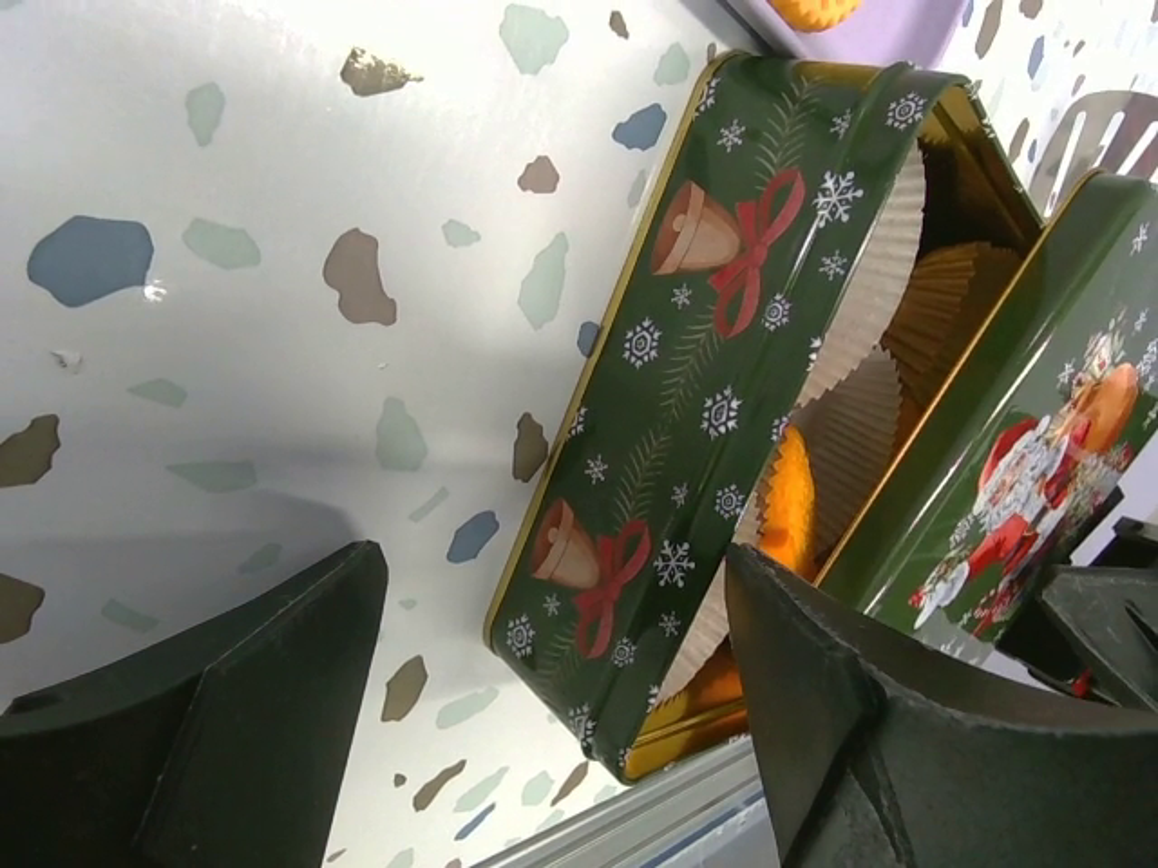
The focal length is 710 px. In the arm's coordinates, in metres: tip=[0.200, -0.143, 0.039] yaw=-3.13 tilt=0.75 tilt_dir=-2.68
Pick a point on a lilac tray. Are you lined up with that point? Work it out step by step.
Lilac tray: pixel (887, 31)
Spot straight below the gripper: (471, 491)
Error right in the picture ≈ 0.140 m
Error up in the picture ≈ 0.096 m
Picture right, in the arm's axes = (cos(yaw), sin(yaw)) = (cos(-3.13), sin(-3.13)) = (-1.000, -0.012)
Picture up, in the arm's axes = (-sin(yaw), cos(yaw)) = (0.012, -1.000)
Move = error right × picture right + error up × picture up = 0.140 × (-1.000, -0.012) + 0.096 × (0.012, -1.000) = (-0.139, -0.098) m
New position = tip + move = (0.200, -0.143) + (-0.139, -0.098) = (0.061, -0.241) m
Distance to move = √((-0.139)² + (-0.098)²) = 0.170 m
Lined up (within 0.02 m)? 0.170 ≥ 0.02, so no
